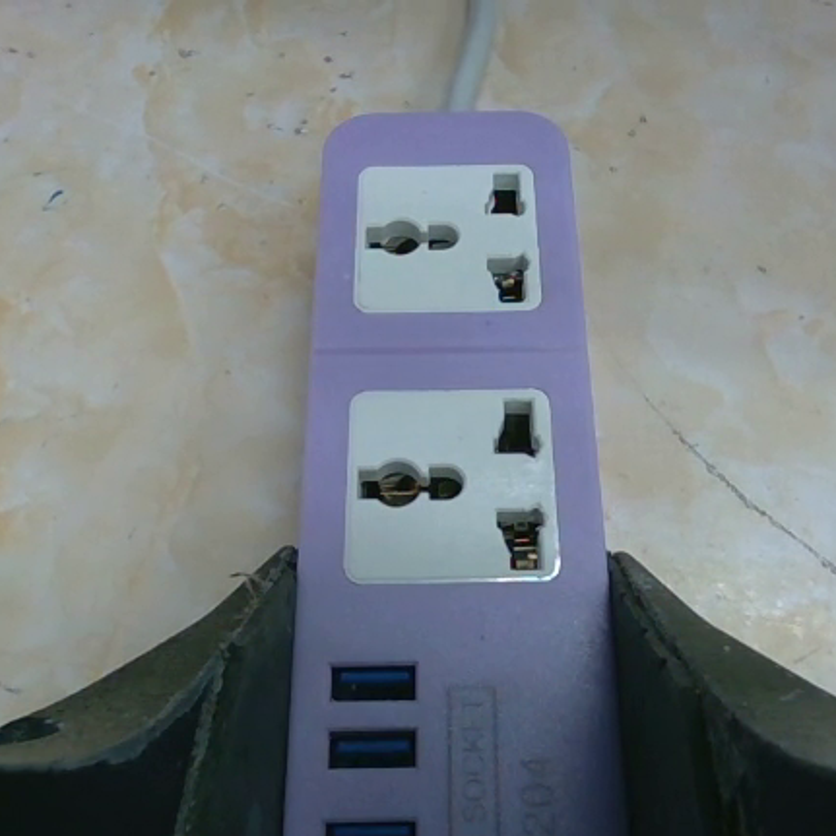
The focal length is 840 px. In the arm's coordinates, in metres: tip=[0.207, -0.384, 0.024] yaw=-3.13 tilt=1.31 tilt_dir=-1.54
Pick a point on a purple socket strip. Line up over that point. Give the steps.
Purple socket strip: at (503, 800)
Spot straight below the gripper: (458, 574)
Gap right in the picture: about 0.008 m
Gap up in the picture: about -0.038 m
Picture right, in the arm's axes = (cos(yaw), sin(yaw)) = (cos(-3.13), sin(-3.13)) = (-1.000, -0.012)
Picture up, in the arm's axes = (-sin(yaw), cos(yaw)) = (0.012, -1.000)
Move = gap right * picture right + gap up * picture up = 0.008 * (-1.000, -0.012) + (-0.038) * (0.012, -1.000) = (-0.008, 0.038) m
Target = tip + move = (0.207, -0.384) + (-0.008, 0.038) = (0.199, -0.346) m
Distance to move = sqrt((-0.008)^2 + 0.038^2) = 0.039 m
Lined up before the move (within 0.02 m)? 0.039 >= 0.02, so no
